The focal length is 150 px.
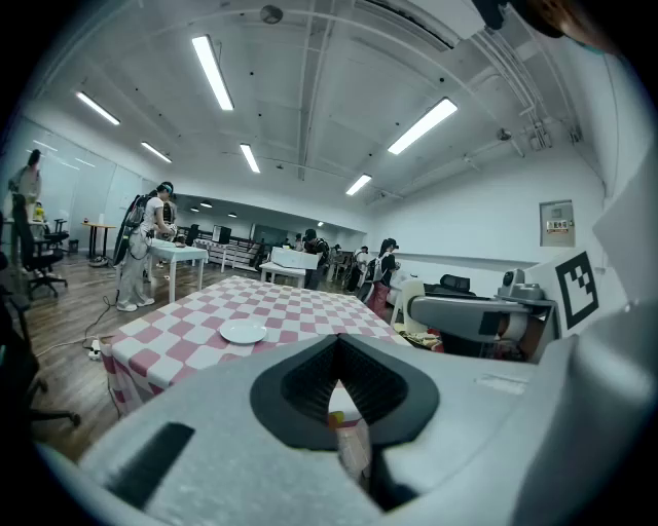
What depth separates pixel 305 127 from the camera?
2.431 metres

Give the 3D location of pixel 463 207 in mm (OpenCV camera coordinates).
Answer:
(2330, -971, 2214)

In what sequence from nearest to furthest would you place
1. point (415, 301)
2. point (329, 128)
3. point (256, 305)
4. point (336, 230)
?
1. point (415, 301)
2. point (256, 305)
3. point (329, 128)
4. point (336, 230)

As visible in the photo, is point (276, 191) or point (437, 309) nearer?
point (437, 309)

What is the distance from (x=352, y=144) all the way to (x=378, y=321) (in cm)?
343.8

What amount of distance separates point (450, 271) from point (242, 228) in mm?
6636

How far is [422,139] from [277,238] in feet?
18.272

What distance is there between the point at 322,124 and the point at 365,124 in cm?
81.8

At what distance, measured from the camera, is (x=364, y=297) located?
2483 millimetres

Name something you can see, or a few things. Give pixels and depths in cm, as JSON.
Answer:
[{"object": "plate", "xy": [243, 332], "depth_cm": 44.3}]

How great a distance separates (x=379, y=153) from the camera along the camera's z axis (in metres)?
2.794

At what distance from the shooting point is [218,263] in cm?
452.8

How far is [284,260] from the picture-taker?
2.110m

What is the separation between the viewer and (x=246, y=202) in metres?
4.408

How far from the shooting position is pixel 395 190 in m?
3.816

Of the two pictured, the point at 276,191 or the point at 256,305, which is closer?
the point at 256,305

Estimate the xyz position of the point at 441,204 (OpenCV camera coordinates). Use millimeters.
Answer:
(2228, -1155, 2703)

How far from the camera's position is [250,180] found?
4.302m
